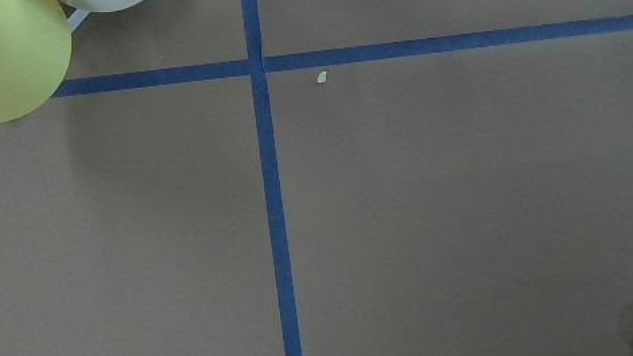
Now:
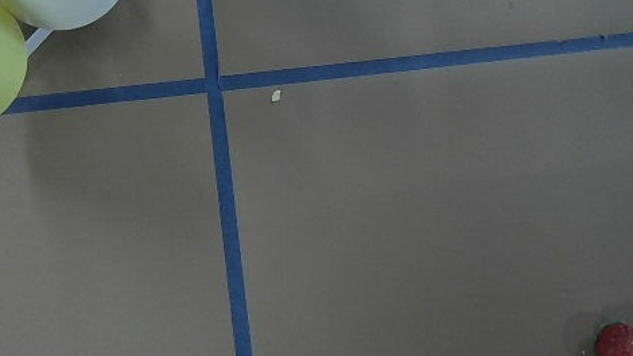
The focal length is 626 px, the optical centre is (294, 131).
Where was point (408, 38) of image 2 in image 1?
[459, 16]
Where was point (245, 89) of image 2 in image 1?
[290, 71]
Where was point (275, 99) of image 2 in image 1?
[321, 80]
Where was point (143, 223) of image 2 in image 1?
[187, 209]
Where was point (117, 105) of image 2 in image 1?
[159, 89]
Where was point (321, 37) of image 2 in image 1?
[367, 15]
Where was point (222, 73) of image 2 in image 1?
[266, 54]
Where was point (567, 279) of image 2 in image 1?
[624, 266]
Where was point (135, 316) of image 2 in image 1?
[181, 304]
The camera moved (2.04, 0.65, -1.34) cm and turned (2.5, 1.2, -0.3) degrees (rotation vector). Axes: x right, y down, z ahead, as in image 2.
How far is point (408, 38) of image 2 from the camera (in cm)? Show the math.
Match in image 1: (459, 16)
Lens distortion: small
Corrected for the turn = (459, 16) rotated by (-2.5, -1.2, 0.3) degrees = (444, 45)
Shift in x = 444 − 408 = 36 px
Pixels from centre = 444 − 294 = 150 px
Depth = (focal length × move right − pixels from centre × move ahead) ÷ shift = (626 × 2.04 − 150 × (-1.34)) ÷ 36 = (1277.04 − (-201)) ÷ 36 = 1478.04 ÷ 36 = 41.1 cm
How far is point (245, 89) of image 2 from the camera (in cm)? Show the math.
Match in image 1: (290, 71)
Lens distortion: small
Corrected for the turn = (290, 71) rotated by (-2.5, -1.2, 0.3) degrees = (277, 98)
Shift in x = 277 − 245 = 32 px
Pixels from centre = 277 − 294 = -17 px
Depth = (focal length × move right − pixels from centre × move ahead) ÷ shift = (626 × 2.04 − (-17) × (-1.34)) ÷ 32 = (1277.04 − 22.78) ÷ 32 = 1254.26 ÷ 32 = 39.2 cm
